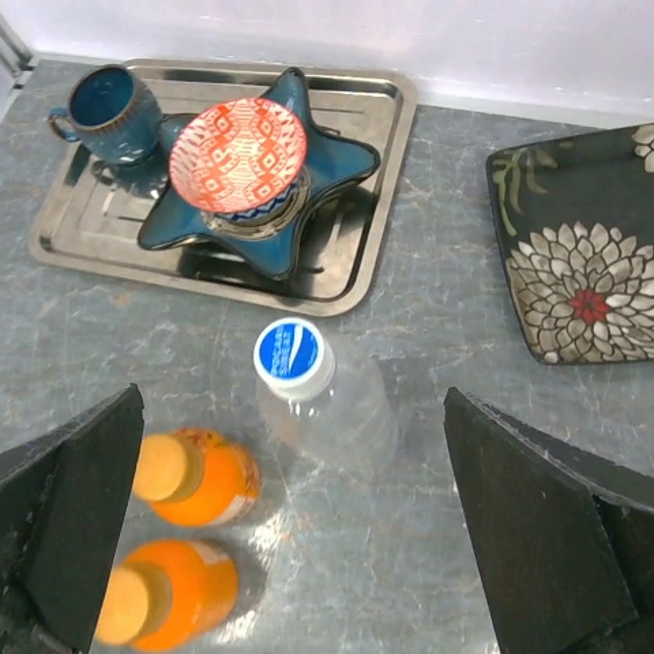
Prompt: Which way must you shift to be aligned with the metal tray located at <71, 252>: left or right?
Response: To grasp the metal tray located at <71, 252>, the jaws have to slide left.

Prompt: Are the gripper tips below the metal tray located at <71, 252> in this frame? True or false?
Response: True.

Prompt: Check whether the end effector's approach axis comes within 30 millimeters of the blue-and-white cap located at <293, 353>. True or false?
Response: false

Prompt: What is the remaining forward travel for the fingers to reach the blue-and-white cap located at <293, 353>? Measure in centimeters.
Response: The forward distance from the fingertips along the tool axis to the blue-and-white cap located at <293, 353> is 5 centimeters.

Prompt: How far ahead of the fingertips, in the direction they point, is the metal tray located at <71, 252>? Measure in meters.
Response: The along-axis distance from the fingertips to the metal tray located at <71, 252> works out to 0.32 meters.

